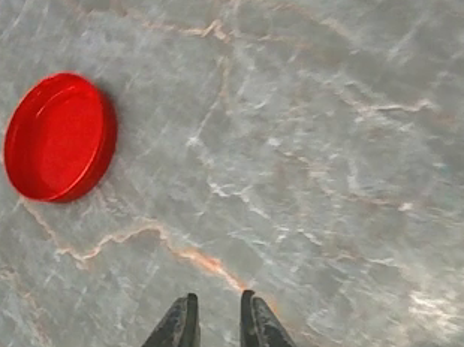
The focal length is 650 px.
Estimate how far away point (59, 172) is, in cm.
32.1
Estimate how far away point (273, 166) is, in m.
0.26
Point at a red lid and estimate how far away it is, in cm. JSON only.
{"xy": [63, 129], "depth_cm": 32.4}
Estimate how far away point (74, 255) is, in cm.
30.9
